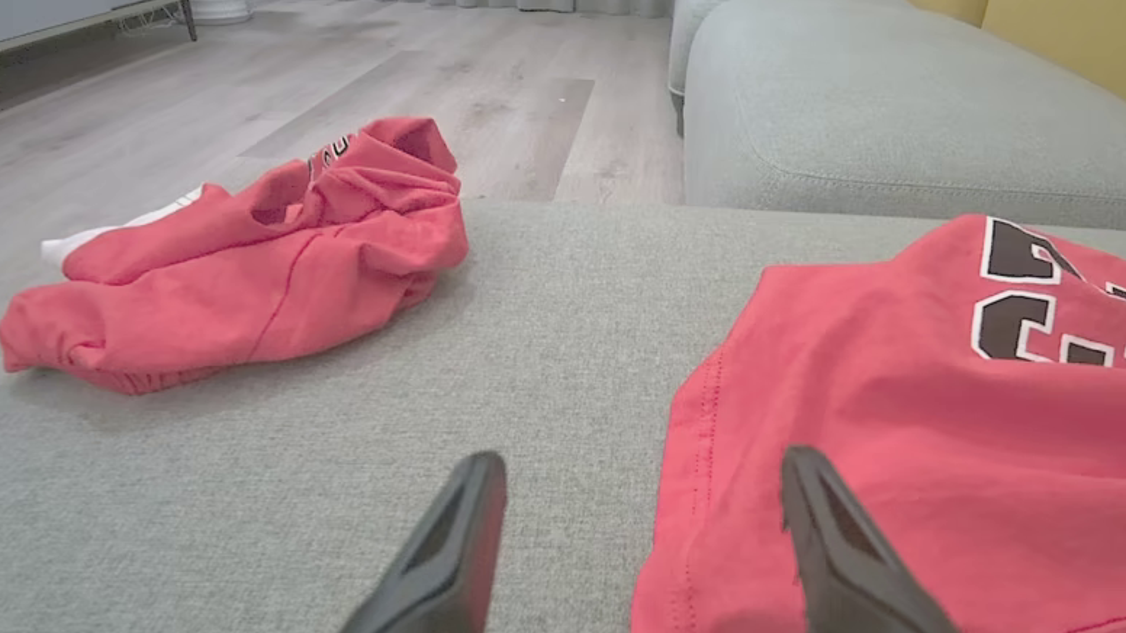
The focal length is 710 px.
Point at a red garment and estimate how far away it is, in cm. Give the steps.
Location: (282, 266)
Edges: (7, 366), (455, 195)
Span in the image = sqrt((455 - 7)^2 + (366 - 195)^2) = 480 px
Actual span: about 20.3 cm
Distance from the camera = focal length * actual span / span in the image = 710 * 20.3 / 480 = 30.0 cm
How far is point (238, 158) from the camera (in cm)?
158.1
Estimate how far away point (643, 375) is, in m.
0.291
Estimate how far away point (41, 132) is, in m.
1.698
